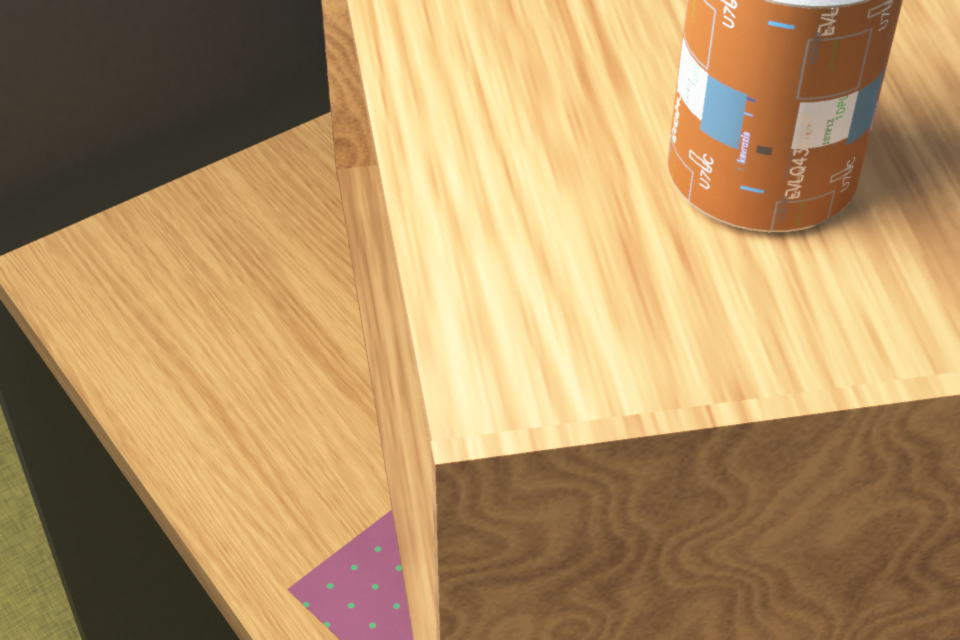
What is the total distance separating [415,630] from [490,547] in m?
0.255

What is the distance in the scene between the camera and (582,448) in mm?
517

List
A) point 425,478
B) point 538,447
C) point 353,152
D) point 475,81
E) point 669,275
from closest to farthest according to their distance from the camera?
point 538,447, point 669,275, point 475,81, point 425,478, point 353,152

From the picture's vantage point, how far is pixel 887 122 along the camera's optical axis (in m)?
0.630

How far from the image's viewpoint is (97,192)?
3.452 feet

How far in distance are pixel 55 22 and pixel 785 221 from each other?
0.547 metres

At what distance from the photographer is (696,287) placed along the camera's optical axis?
56.6 centimetres

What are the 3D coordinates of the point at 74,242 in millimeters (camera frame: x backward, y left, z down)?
(-995, 260, -50)

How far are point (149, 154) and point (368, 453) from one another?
0.307 meters

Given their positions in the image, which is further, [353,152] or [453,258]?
[353,152]

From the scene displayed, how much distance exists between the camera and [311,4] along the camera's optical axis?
1064 mm

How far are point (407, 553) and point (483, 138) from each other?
283 millimetres

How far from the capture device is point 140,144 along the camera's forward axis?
104.9 centimetres

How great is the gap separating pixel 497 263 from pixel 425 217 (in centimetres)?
3.7

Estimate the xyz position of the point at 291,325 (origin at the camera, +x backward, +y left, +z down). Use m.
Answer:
(-0.947, 0.115, 0.003)

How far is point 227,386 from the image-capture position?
2.996ft

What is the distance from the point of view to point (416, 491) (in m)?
0.849

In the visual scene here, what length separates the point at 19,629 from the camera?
5.624ft

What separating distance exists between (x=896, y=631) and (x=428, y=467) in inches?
11.78

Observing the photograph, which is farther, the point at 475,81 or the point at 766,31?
the point at 475,81

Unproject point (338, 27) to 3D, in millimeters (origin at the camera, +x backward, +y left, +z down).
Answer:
(-947, 86, -179)

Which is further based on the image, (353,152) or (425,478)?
(353,152)

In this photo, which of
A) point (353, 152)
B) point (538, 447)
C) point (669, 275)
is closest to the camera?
point (538, 447)
